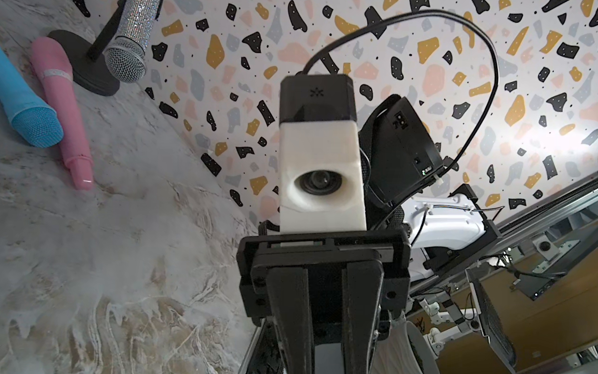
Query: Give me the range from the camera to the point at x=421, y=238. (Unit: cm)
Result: approx. 37.3 cm
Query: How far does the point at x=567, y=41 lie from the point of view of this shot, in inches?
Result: approx. 27.6 in
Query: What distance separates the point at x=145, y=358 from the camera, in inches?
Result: approx. 16.2 in
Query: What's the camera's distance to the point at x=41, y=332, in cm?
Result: approx. 34.9 cm
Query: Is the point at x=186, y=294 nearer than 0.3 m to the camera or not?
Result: no
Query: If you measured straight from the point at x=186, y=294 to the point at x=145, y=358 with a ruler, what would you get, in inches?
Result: approx. 4.8 in
